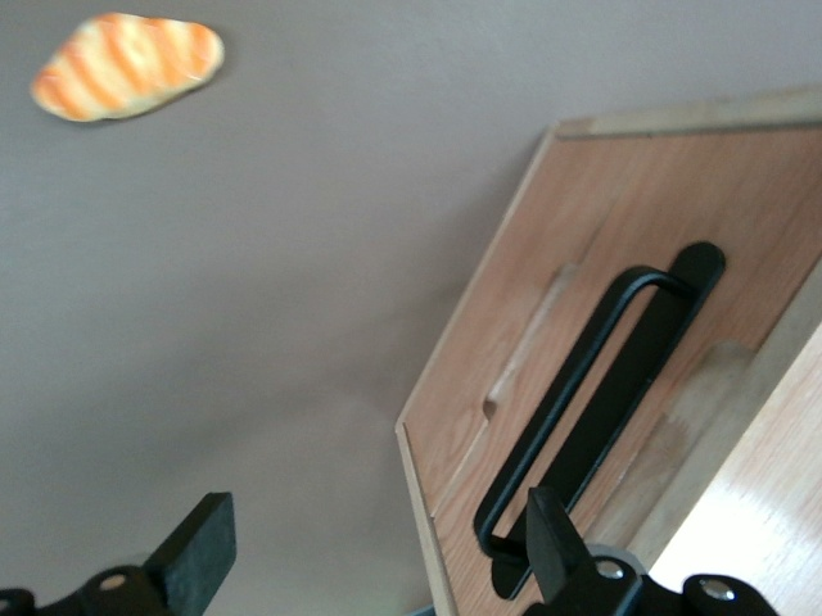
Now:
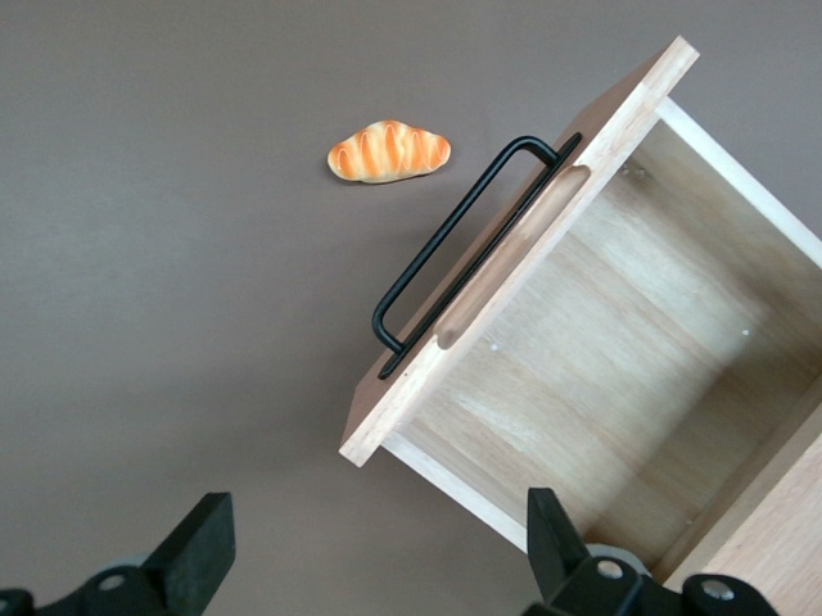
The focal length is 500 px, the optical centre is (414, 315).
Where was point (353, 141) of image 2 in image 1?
[59, 62]
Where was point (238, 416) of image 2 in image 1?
[71, 455]
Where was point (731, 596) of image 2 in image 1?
on the gripper
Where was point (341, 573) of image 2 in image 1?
[262, 577]
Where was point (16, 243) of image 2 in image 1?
out of view
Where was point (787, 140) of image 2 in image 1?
out of view
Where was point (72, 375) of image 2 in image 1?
out of view
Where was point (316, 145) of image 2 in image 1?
[17, 77]
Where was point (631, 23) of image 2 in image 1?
out of view
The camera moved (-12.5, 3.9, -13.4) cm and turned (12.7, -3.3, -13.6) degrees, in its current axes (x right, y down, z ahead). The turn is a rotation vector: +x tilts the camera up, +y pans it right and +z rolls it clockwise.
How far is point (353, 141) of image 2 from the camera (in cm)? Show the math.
Same point in image 1: (59, 62)
Lens distortion: small
Corrected for the turn = (59, 62) rotated by (-12.7, 3.3, 13.6) degrees = (178, 132)
Parallax in x = 178 - 353 = -175 px
Pixels from centre = 178 - 414 = -236 px
Depth = (focal length * move right - pixels from centre * move ahead) / parallax = (500 * (-12.5) - (-236) * (-13.4)) / (-175) = (-6250 - 3162.4) / (-175) = -9412.4 / (-175) = 53.8 cm
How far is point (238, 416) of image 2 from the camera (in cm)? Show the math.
Same point in image 1: (71, 455)
Lens distortion: small
Corrected for the turn = (71, 455) rotated by (-12.7, 3.3, 13.6) degrees = (53, 487)
Parallax in x = 53 - 238 = -185 px
Pixels from centre = 53 - 414 = -361 px
Depth = (focal length * move right - pixels from centre * move ahead) / parallax = (500 * (-12.5) - (-361) * (-13.4)) / (-185) = (-6250 - 4837.4) / (-185) = -11087.4 / (-185) = 59.9 cm
